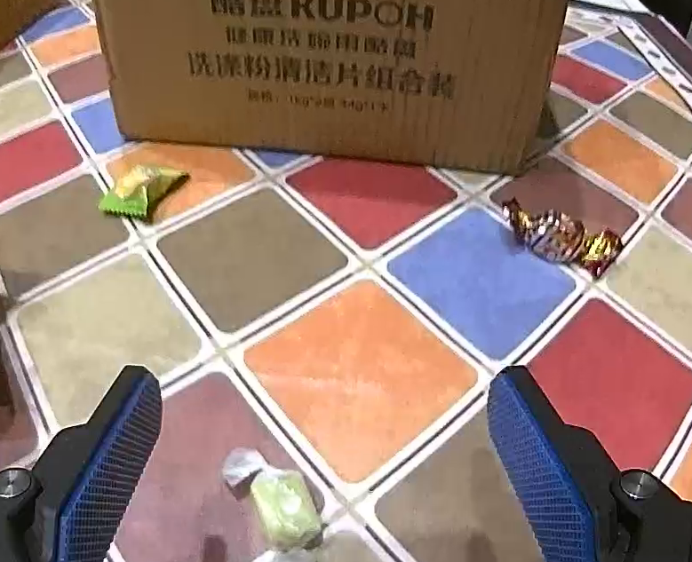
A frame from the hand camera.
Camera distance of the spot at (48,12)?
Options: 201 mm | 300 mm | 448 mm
448 mm

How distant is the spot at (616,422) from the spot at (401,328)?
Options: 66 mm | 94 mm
94 mm

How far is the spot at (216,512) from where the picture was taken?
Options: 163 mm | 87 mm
163 mm

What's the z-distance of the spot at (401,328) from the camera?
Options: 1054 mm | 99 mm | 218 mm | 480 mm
218 mm

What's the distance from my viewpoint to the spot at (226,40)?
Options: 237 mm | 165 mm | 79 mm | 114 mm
237 mm

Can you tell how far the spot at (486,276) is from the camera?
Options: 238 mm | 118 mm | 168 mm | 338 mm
238 mm

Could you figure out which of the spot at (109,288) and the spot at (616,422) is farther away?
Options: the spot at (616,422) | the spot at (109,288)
the spot at (109,288)

